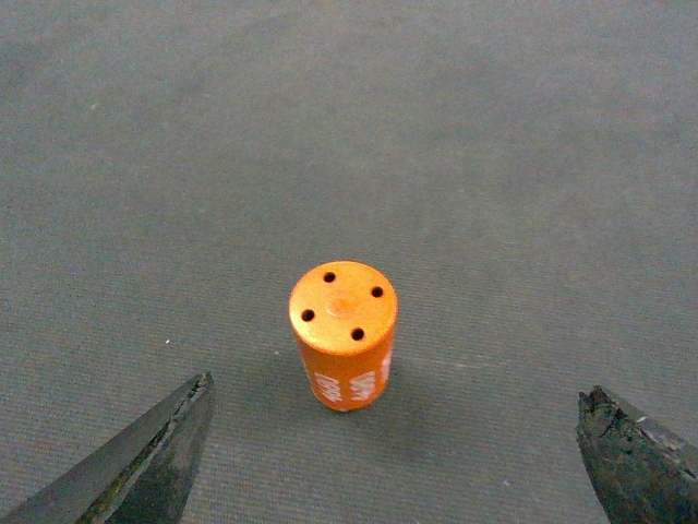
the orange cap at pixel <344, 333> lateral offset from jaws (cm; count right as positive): -1.4
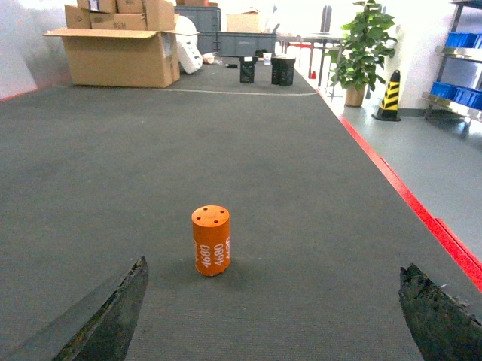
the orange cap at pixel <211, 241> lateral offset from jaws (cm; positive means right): -5.2
